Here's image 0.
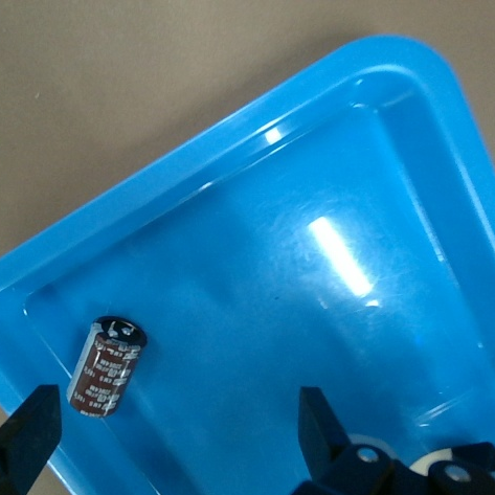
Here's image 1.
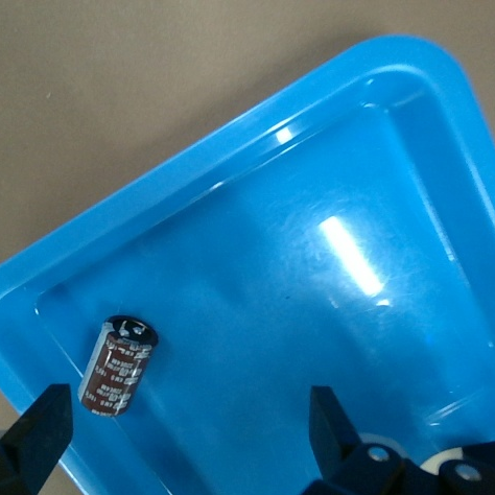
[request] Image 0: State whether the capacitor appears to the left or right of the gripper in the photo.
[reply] left
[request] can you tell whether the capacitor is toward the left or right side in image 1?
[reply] left
